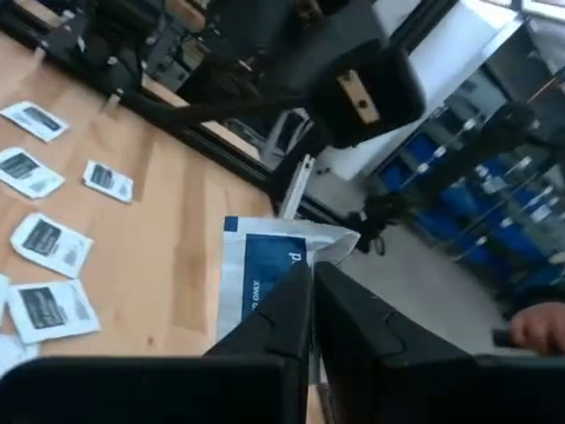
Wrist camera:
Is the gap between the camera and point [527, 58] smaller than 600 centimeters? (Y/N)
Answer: Y
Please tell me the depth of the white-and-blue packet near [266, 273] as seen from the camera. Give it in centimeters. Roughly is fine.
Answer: The white-and-blue packet near [266, 273] lies at roughly 11 centimeters from the camera.
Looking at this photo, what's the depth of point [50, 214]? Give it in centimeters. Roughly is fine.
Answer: Point [50, 214] lies at roughly 33 centimeters from the camera.
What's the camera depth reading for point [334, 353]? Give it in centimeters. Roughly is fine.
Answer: From the lens, point [334, 353] is about 8 centimeters away.
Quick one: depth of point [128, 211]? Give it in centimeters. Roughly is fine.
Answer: The picture puts point [128, 211] at a depth of 41 centimeters.
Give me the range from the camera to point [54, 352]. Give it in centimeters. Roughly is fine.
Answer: The picture puts point [54, 352] at a depth of 25 centimeters.
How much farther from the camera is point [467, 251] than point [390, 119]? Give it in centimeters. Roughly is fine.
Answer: The difference in camera distance, point [467, 251] minus point [390, 119], is 465 centimeters.
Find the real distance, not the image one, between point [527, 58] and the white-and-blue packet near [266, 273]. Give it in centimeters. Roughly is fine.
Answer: The estimated distance from the white-and-blue packet near [266, 273] to point [527, 58] is 503 centimeters.
